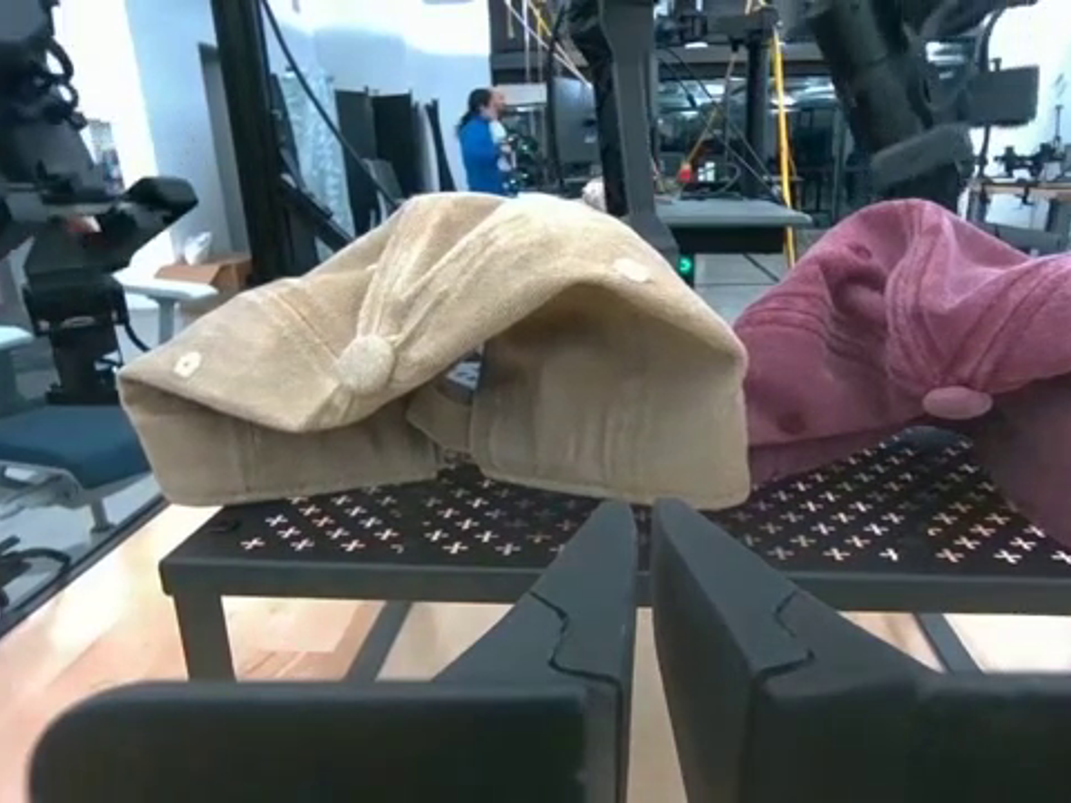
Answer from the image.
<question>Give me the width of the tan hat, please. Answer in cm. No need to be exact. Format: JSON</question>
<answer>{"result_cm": 10}</answer>
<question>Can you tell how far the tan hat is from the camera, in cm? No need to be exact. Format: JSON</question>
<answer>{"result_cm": 21}</answer>
